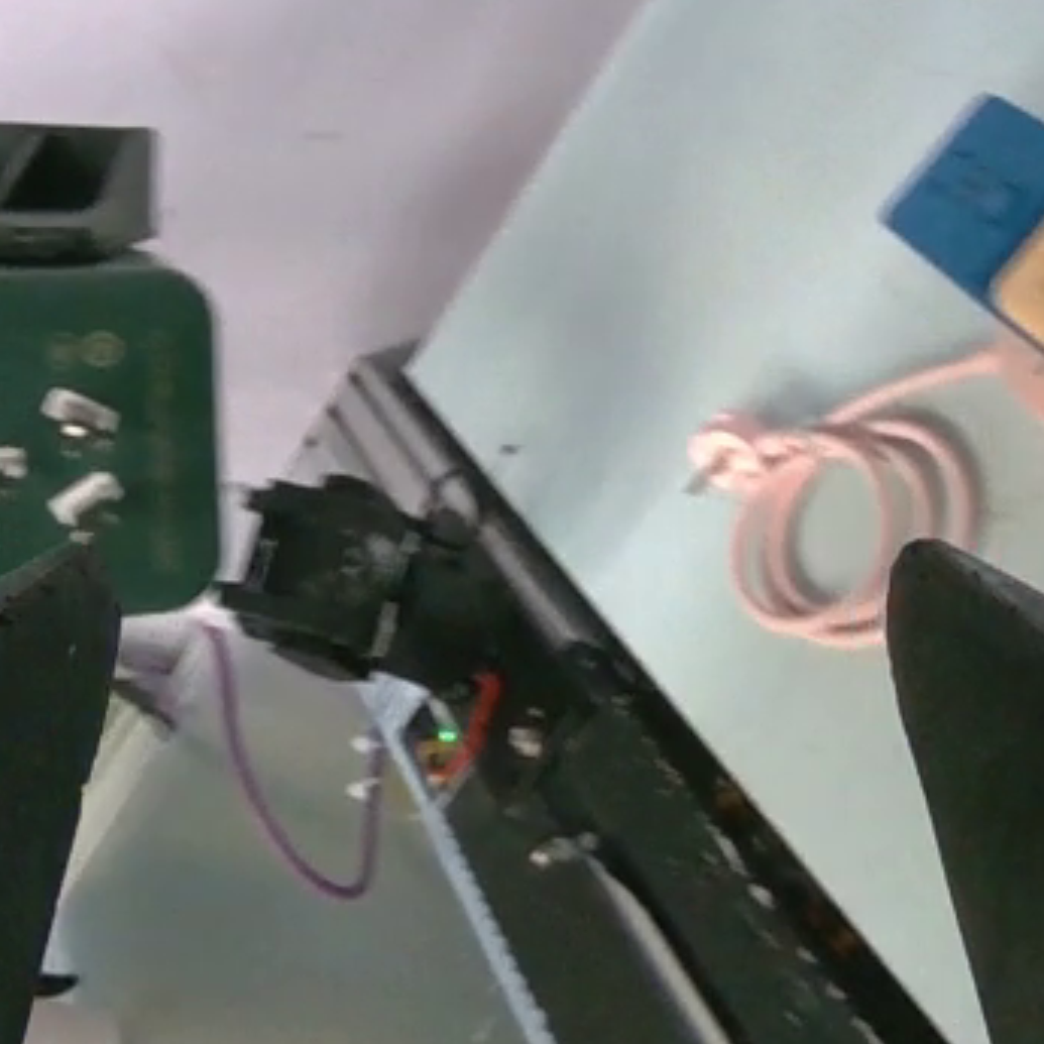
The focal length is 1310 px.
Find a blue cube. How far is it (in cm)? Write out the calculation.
Position in the image: (978, 198)
Edges: (934, 263), (1037, 122)
Size in the image = sqrt((1037 - 934)^2 + (263 - 122)^2) = 175 px
Physical size: about 5.7 cm
Distance = focal length * physical size / size in the image = 1310 * 5.7 / 175 = 42.7 cm
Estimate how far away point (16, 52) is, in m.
0.786
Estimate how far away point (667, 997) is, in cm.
51.2
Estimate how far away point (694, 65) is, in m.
0.768
